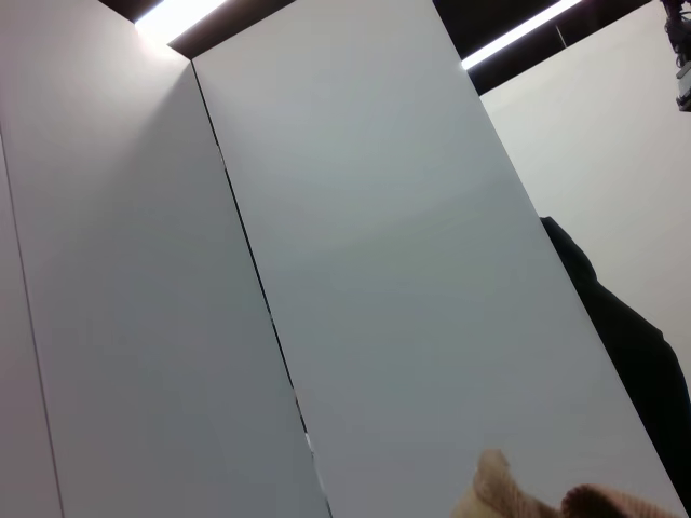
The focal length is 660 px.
Checking: how far is the spot at (201, 478) from my camera right now in m? Return JSON.
Answer:
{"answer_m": 0.728}
Tell me the distance between the spot at (201, 478) and the spot at (425, 397). Use m. Return JSON.
Answer:
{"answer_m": 0.334}
Find how much deeper the spot at (493, 45) is than the spot at (425, 397) in this image. Use m. Return JSON.
Answer:
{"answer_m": 2.048}
